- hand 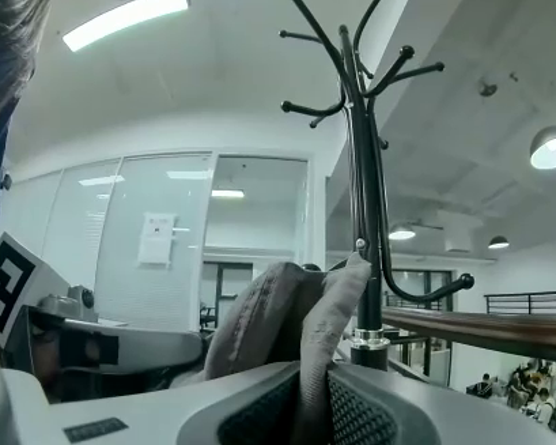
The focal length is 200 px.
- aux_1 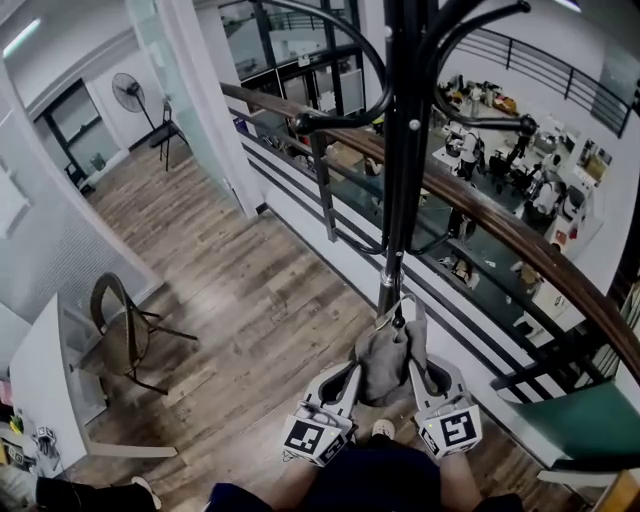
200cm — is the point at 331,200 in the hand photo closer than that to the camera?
Nope.

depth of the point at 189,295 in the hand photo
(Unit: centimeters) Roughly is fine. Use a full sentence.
Looking through the camera, the point at 189,295 in the hand photo is about 161cm away.

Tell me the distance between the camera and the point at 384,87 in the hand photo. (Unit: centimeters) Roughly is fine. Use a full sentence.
Measured from the camera, the point at 384,87 in the hand photo is 28cm away.

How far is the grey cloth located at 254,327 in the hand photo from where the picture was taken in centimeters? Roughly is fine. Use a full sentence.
Along the camera's viewing axis, the grey cloth located at 254,327 in the hand photo is 11cm out.

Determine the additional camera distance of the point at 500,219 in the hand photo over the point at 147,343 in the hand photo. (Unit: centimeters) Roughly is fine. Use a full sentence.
The point at 500,219 in the hand photo is more remote from the camera than the point at 147,343 in the hand photo by 298cm.

